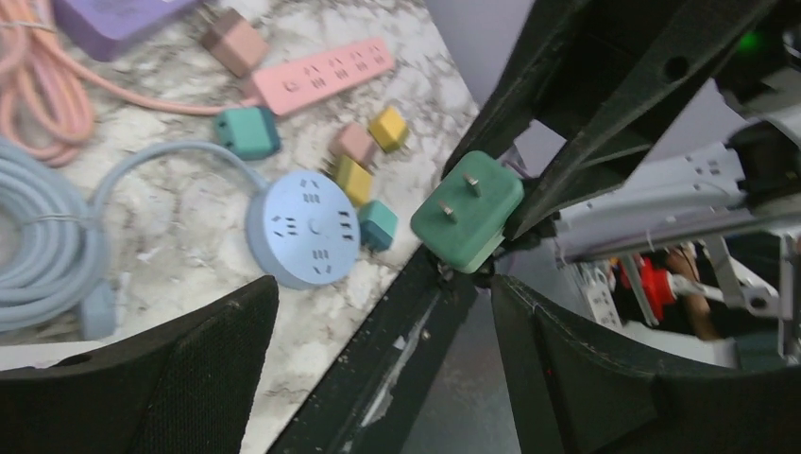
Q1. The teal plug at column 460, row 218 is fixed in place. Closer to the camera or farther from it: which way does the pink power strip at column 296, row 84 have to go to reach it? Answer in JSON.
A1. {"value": "closer"}

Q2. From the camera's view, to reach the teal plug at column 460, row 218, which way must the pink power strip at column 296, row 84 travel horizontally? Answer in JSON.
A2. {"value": "right"}

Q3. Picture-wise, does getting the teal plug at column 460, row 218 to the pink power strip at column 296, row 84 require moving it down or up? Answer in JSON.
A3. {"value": "up"}

